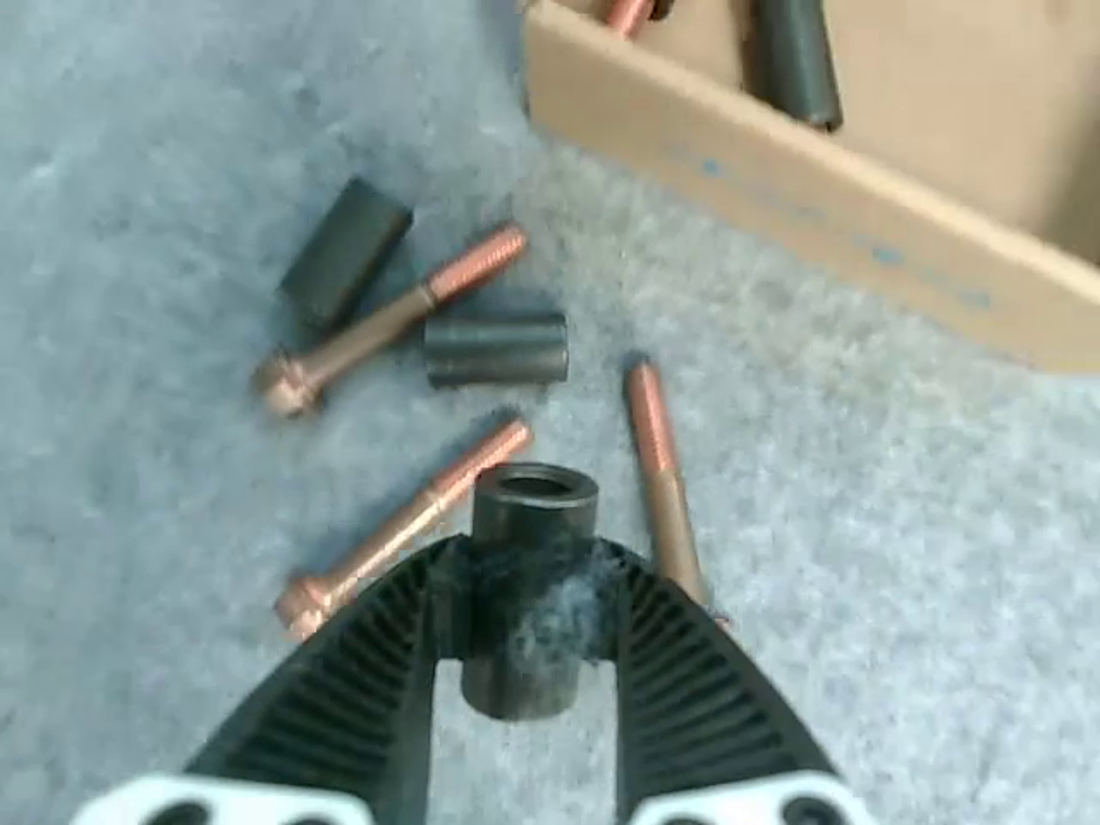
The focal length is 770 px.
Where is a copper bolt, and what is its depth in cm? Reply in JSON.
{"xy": [293, 382], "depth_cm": 18.4}
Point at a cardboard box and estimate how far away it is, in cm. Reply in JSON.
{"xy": [959, 167], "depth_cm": 20.0}
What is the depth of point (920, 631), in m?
0.199
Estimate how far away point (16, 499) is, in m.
0.194
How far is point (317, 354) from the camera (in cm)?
18.7
